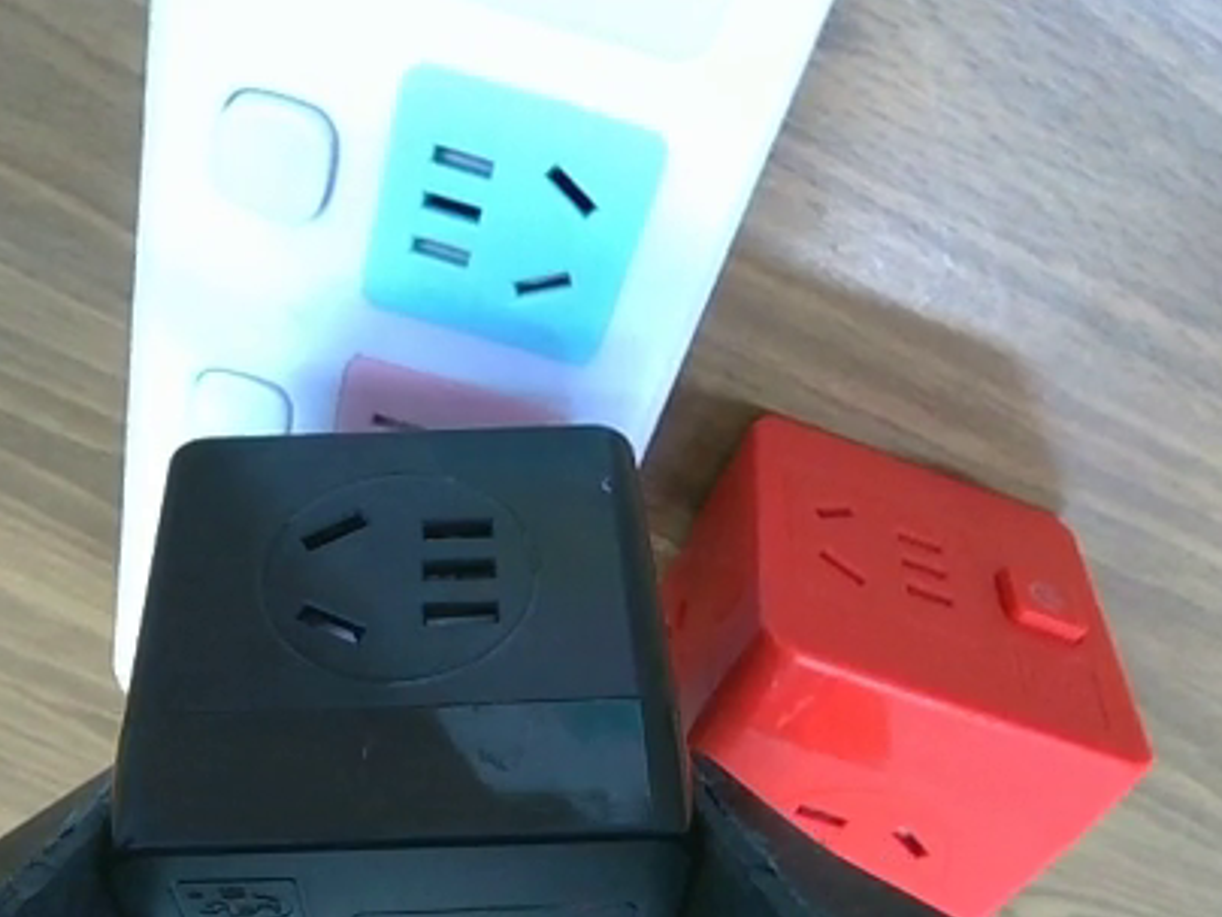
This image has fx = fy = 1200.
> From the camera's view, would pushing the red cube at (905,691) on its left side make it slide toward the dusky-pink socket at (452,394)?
no
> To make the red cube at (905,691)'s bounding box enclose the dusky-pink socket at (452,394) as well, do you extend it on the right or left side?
left
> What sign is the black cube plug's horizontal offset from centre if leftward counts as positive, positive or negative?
positive
